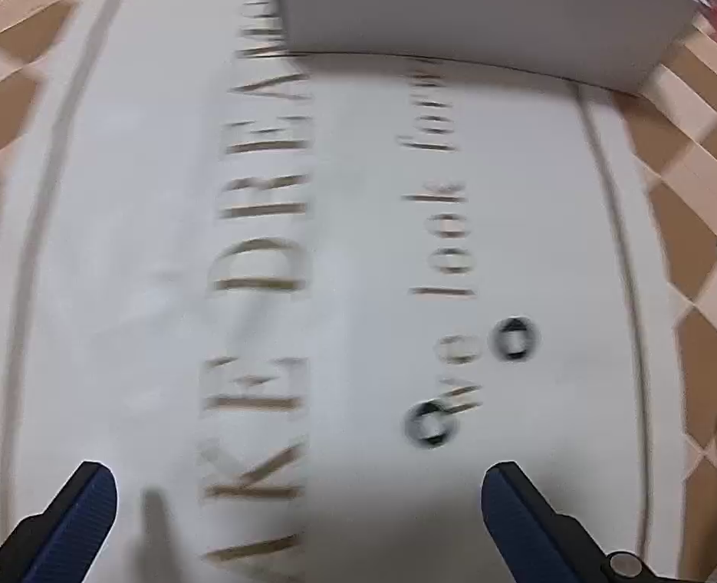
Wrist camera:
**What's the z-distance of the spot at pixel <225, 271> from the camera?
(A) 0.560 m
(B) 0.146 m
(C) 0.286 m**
B

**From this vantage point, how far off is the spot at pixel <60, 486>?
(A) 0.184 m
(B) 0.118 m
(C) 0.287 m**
B

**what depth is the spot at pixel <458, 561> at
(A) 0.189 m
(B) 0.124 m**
B

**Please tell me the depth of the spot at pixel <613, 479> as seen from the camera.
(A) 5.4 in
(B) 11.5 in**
A

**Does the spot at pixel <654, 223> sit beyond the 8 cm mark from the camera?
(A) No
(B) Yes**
B

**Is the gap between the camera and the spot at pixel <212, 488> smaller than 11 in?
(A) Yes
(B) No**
A

